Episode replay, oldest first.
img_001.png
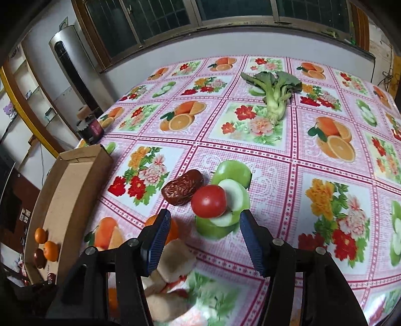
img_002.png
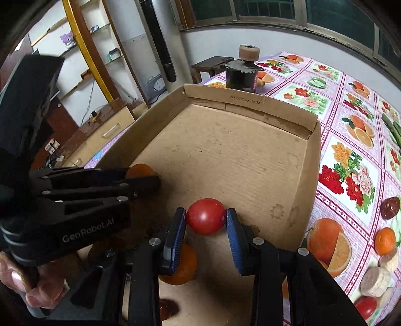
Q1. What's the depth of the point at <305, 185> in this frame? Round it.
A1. about 12cm

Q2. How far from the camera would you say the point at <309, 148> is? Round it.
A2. about 15cm

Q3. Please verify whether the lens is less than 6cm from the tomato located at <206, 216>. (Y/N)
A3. N

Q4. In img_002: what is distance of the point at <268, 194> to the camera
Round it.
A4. about 14cm

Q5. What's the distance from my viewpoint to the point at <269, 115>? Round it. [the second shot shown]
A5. about 18cm

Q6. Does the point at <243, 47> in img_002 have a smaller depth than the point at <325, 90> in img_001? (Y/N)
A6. Y

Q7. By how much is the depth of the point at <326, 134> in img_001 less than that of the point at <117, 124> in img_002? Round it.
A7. 126cm

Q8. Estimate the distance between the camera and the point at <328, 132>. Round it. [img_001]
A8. about 16cm

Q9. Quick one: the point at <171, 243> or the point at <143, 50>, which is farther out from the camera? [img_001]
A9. the point at <143, 50>

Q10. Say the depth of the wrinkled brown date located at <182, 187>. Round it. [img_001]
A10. about 14cm

